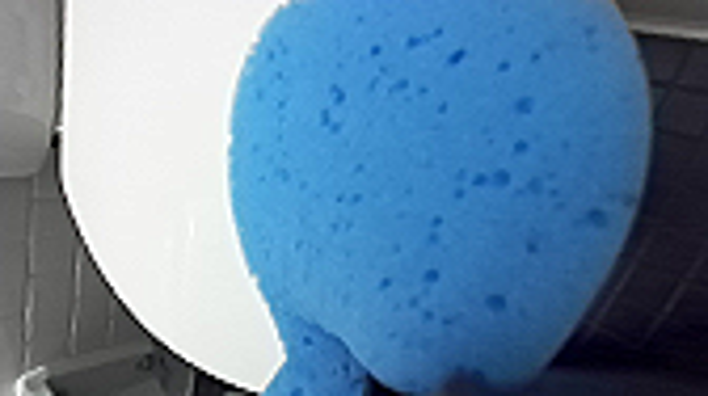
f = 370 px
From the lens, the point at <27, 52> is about 412 mm away.
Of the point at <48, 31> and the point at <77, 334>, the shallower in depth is the point at <48, 31>.
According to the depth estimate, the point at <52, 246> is 708 mm from the camera.
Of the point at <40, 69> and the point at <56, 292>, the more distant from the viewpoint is the point at <56, 292>.
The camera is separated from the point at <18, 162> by 478 mm.
